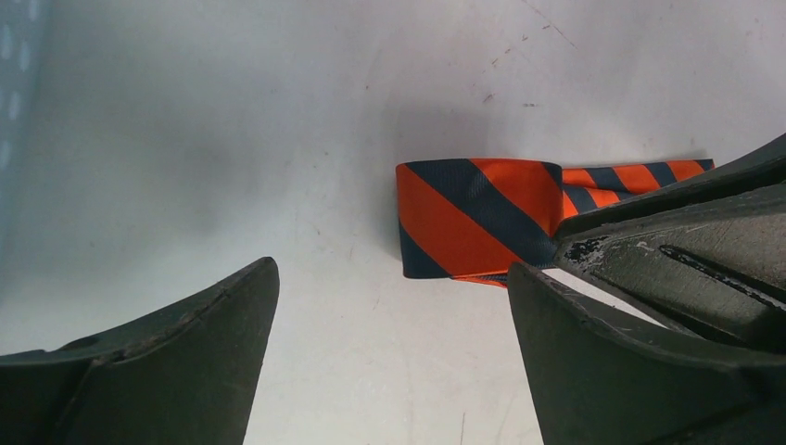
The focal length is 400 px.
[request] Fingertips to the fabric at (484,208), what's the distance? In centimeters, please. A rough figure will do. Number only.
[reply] 5
